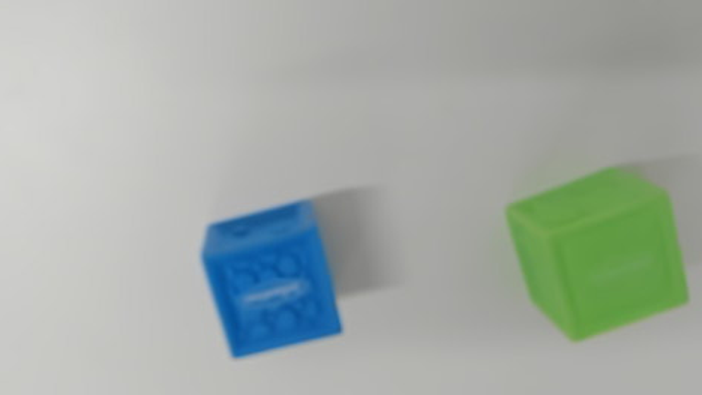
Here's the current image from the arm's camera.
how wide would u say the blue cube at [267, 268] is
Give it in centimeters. around 5.3 cm
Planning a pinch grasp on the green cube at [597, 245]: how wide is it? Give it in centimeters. around 6.9 cm
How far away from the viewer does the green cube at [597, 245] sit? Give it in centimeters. around 33.1 cm
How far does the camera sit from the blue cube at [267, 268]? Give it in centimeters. around 33.9 cm
